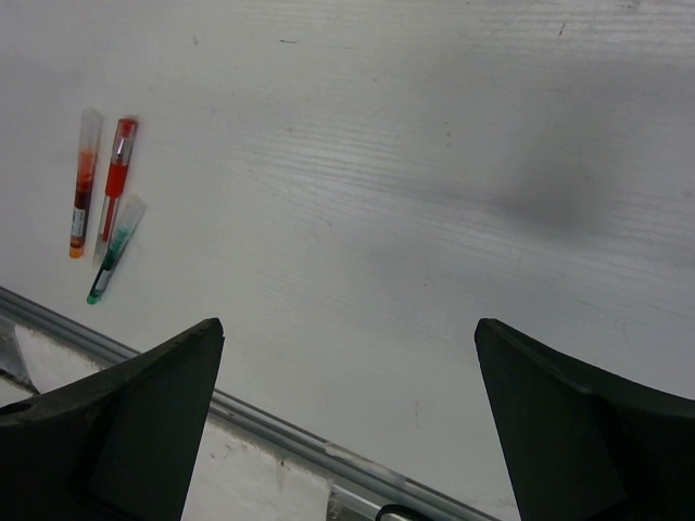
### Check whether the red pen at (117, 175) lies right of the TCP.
nope

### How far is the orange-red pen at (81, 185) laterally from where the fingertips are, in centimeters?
left by 20.5 centimeters

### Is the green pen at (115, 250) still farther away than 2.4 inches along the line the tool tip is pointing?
yep

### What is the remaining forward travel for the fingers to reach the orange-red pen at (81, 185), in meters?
0.182 meters

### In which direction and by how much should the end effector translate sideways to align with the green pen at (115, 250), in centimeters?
left by 18.6 centimeters

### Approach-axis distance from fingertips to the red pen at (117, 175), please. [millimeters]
169 millimeters

